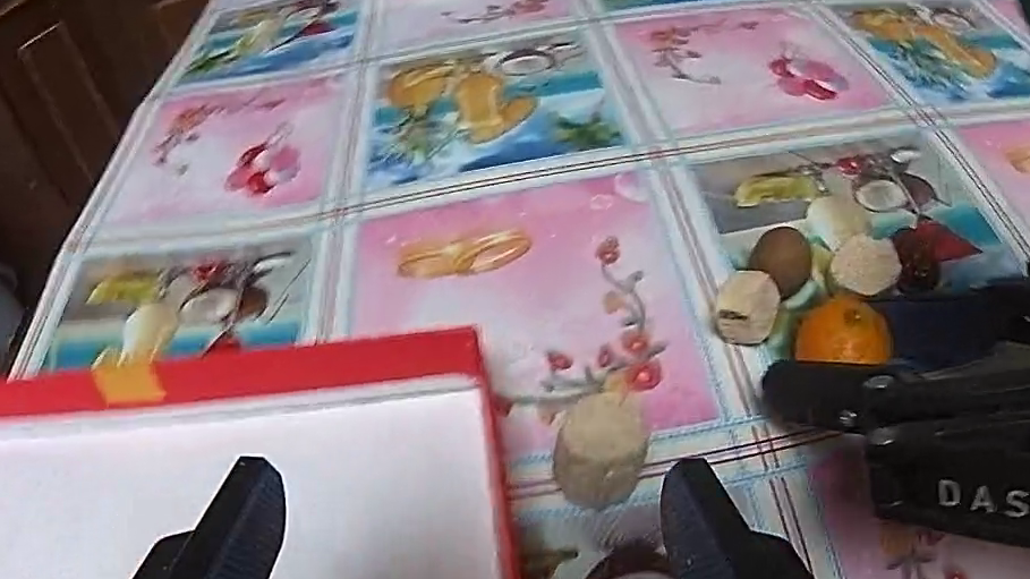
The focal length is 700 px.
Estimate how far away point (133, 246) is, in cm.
31.4
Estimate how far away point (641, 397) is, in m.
0.218
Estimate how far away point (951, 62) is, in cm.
32.0
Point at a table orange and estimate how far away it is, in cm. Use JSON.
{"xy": [842, 330], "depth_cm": 18.9}
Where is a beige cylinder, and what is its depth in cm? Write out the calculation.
Pixel: (599, 446)
Edge pixels: (553, 444), (648, 455)
Size in pixels = √((648 − 553)² + (455 − 444)²) = 96 px
Actual size ≈ 2.6 cm
Distance from the camera = focal length × actual size ÷ size in pixels = 700 × 2.6 ÷ 96 = 19.0 cm
